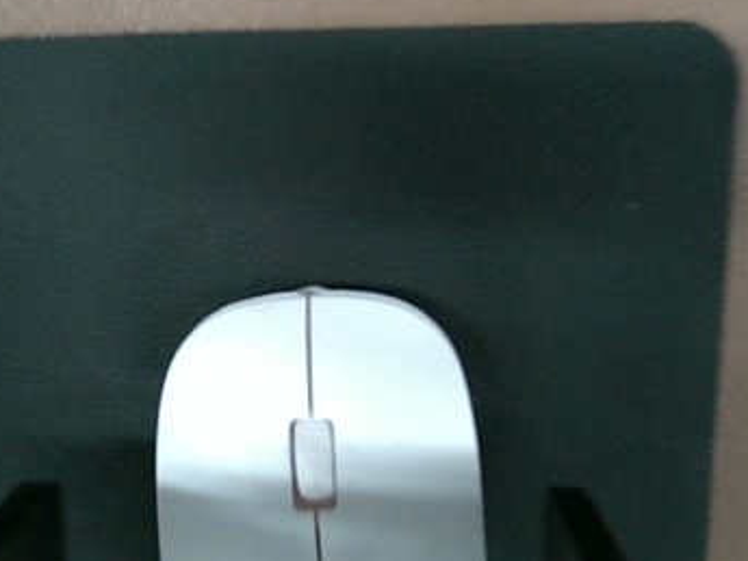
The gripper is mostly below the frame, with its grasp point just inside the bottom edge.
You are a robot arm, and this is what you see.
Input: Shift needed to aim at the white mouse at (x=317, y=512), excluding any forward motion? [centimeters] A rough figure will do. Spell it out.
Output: Right: zero centimetres and up: one centimetre
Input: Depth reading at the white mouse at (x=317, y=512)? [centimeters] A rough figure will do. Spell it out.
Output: Fifteen centimetres
